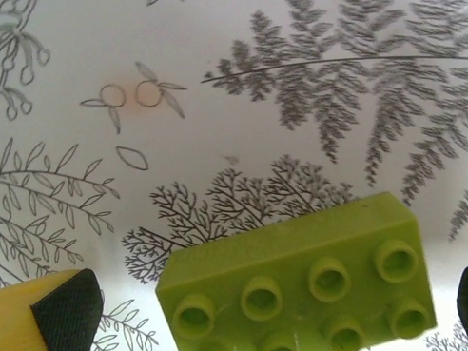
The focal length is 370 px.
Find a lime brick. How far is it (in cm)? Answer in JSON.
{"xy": [280, 297], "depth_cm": 8.6}
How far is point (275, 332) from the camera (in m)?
0.09
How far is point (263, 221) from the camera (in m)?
0.10
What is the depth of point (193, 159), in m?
0.10
